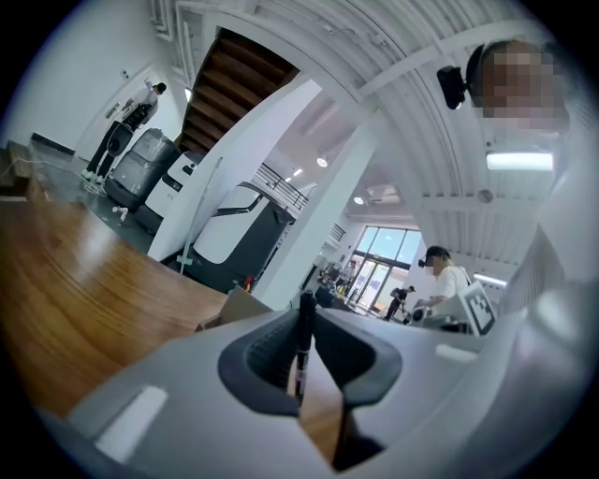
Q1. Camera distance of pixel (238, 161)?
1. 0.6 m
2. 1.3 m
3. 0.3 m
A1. 2

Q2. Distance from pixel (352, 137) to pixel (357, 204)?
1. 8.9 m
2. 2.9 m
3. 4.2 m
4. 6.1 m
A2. 4

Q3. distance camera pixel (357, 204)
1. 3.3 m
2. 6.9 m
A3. 2

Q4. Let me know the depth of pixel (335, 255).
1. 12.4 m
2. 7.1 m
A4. 2

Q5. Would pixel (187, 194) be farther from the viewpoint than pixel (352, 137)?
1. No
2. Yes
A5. 1

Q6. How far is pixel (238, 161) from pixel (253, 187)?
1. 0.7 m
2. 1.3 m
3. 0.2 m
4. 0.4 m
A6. 4

